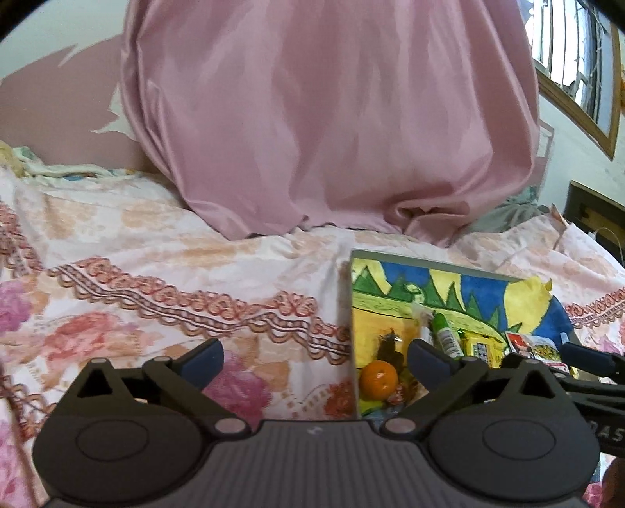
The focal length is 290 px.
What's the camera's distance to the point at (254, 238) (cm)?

39.8 centimeters

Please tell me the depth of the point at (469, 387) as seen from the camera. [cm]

7.1 centimeters

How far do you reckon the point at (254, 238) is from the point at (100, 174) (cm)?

46.5 centimeters

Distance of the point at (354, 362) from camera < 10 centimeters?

No

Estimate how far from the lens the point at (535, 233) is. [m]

0.546 meters

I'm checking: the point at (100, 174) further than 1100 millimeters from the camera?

No

